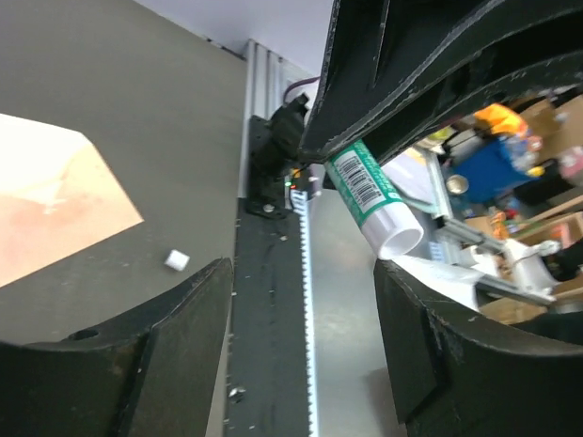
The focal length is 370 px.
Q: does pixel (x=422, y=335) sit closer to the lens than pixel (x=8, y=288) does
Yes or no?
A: yes
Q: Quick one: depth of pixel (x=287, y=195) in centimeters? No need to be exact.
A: 61 centimeters
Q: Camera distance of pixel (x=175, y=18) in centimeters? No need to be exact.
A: 70 centimeters
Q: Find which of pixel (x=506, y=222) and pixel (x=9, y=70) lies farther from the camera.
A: pixel (x=506, y=222)
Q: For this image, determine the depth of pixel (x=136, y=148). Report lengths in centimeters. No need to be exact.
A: 49 centimeters
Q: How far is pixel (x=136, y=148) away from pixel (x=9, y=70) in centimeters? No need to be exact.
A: 16 centimeters
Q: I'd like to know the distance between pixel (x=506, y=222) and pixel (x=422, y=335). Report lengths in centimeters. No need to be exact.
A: 351 centimeters
